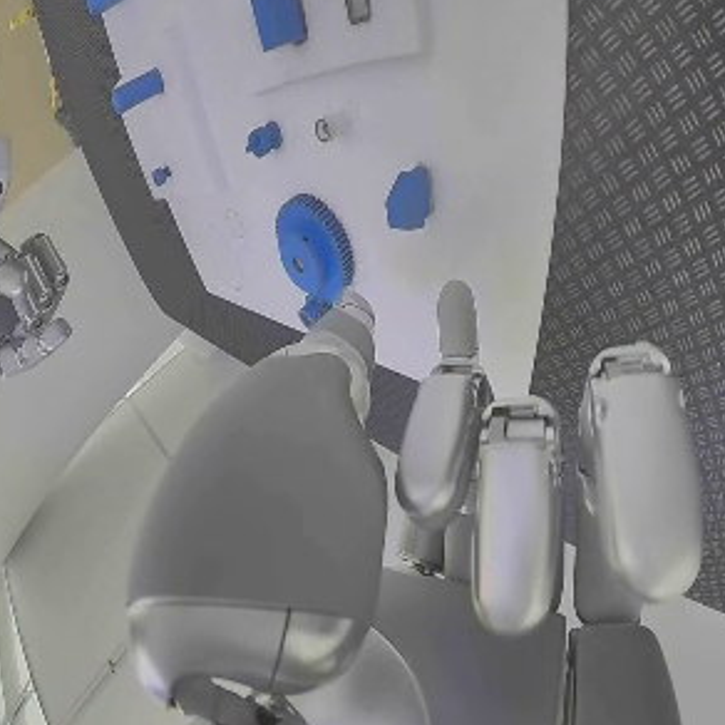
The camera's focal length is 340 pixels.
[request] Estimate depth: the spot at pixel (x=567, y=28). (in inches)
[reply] 3.1 inches
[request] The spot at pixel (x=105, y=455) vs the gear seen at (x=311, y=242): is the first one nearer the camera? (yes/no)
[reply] no
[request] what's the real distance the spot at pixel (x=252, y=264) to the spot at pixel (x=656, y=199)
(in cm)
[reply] 29.8 centimetres
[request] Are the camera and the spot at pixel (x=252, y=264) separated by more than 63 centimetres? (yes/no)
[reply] no
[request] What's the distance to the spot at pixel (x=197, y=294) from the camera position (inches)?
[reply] 18.1 inches
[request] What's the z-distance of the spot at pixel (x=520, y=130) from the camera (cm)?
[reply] 10.7 centimetres
